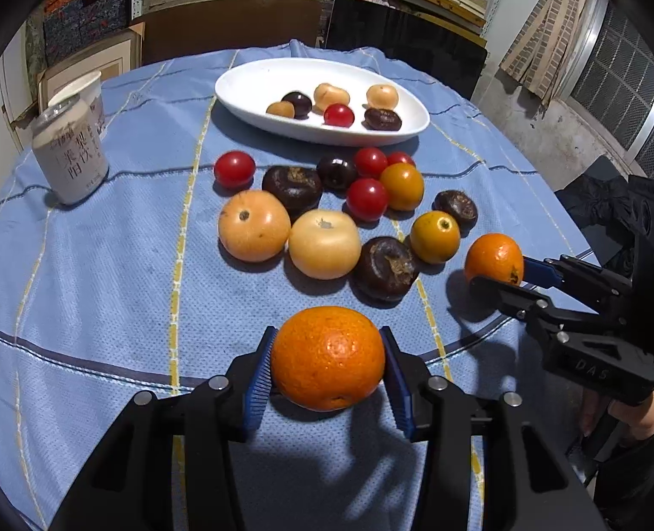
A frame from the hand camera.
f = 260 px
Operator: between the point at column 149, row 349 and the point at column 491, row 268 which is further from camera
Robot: The point at column 491, row 268
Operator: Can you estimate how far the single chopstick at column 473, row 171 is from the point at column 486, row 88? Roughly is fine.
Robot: Single chopstick not found
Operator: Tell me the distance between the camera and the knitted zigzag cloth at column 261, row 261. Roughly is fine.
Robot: Not in view
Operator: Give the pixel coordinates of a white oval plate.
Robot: column 255, row 80
